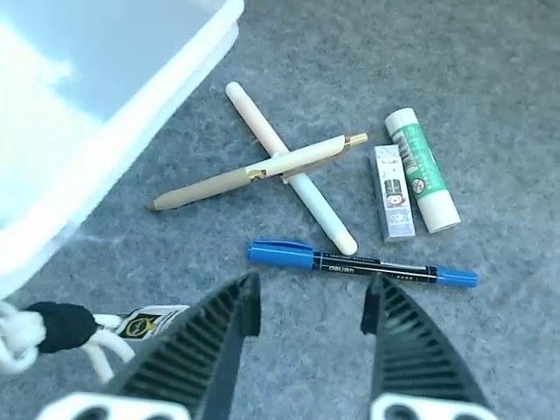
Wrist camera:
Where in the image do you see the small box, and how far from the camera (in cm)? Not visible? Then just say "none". column 392, row 192, 24 centimeters
